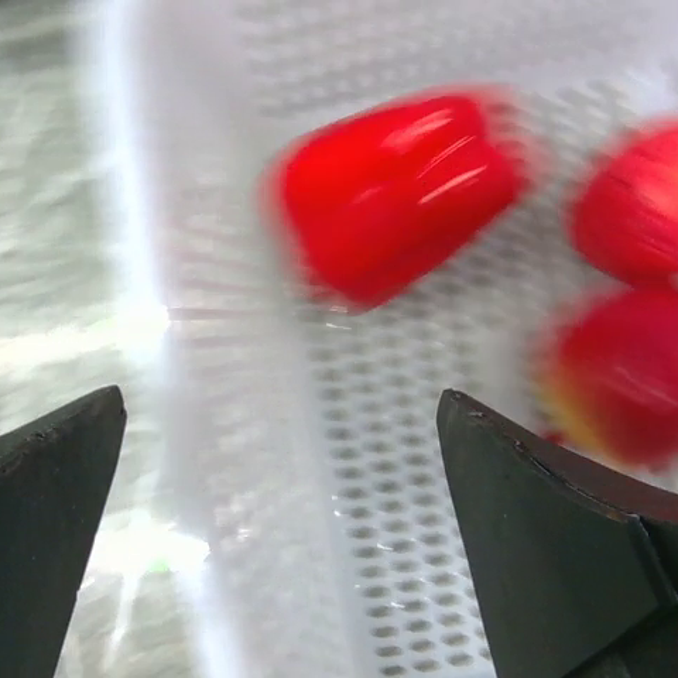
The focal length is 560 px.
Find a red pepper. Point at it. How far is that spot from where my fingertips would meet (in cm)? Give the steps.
Where the fingertips would meet: at (277, 405), depth: about 14.9 cm
Red pepper: at (391, 187), depth: about 19.5 cm
Forward = object depth - fingertip depth = 19.5 - 14.9 = 4.6 cm
Right of the fingertips: about 3.8 cm
Down from the fingertips: about -7.1 cm
Distance = sqrt(forward^2 + right^2 + down^2) = sqrt(4.6^2 + 3.8^2 + (-7.1)^2) = 9.3 cm
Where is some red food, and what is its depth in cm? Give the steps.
Position in the image: (656, 215)
Edges: (654, 125), (654, 280)
Apparent size = 280 - 125 = 155 px
True size: about 5.9 cm
Distance from the camera = focal length * true size / apparent size = 560 * 5.9 / 155 = 21.3 cm
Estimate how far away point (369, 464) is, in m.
0.263
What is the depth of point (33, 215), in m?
0.280
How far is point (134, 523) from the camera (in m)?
0.272
